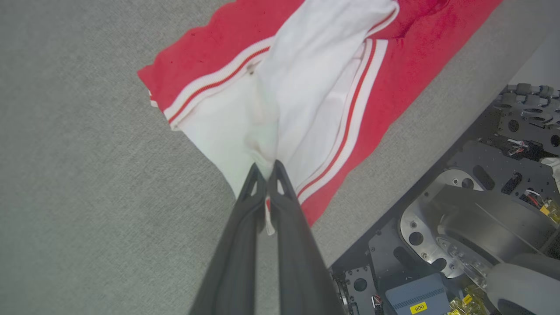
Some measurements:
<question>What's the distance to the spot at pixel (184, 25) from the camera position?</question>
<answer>The depth is 17.6 centimeters.</answer>
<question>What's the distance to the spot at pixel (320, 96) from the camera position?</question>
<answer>The depth is 16.6 centimeters.</answer>
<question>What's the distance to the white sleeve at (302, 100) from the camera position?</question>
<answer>The depth is 16.1 centimeters.</answer>
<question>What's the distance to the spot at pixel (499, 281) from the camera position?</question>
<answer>The depth is 22.0 centimeters.</answer>
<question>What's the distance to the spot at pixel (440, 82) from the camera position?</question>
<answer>The depth is 20.0 centimeters.</answer>
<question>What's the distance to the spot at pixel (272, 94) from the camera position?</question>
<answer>The depth is 16.1 centimeters.</answer>
